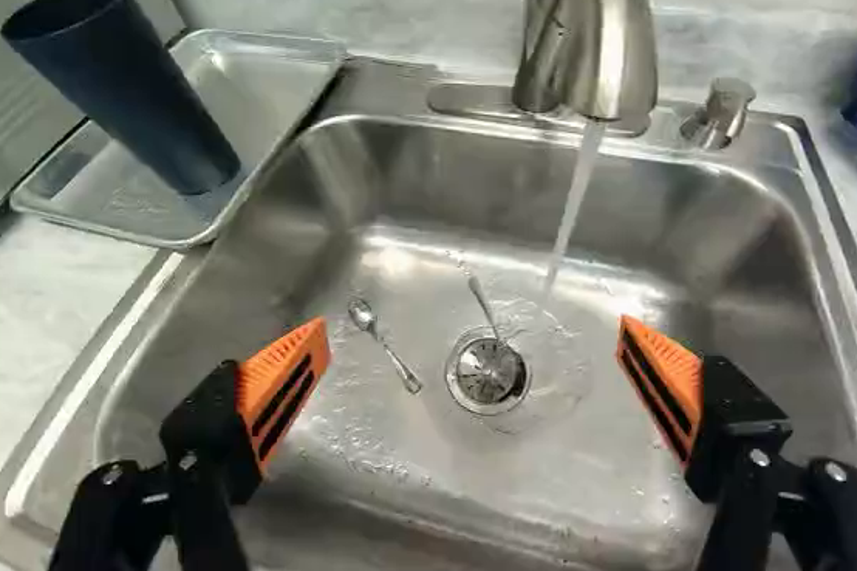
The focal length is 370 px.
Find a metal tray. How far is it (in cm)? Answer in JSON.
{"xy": [259, 82], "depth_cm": 47.6}
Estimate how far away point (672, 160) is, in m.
0.394
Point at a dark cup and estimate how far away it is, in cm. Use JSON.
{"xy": [82, 33], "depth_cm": 23.6}
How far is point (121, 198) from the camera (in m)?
0.363
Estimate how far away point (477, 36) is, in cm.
45.7
